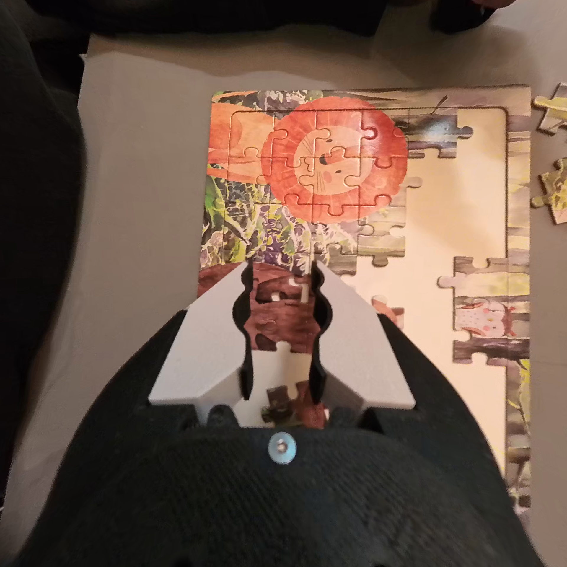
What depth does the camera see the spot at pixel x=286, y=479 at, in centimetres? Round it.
5 centimetres.
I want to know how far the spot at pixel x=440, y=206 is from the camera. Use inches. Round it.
6 inches.
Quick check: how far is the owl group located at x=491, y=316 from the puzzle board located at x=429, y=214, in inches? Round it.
3 inches.
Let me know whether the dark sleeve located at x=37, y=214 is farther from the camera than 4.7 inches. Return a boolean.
True
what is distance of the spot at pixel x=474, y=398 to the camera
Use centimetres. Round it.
15 centimetres.
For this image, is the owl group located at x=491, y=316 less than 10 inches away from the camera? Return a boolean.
True
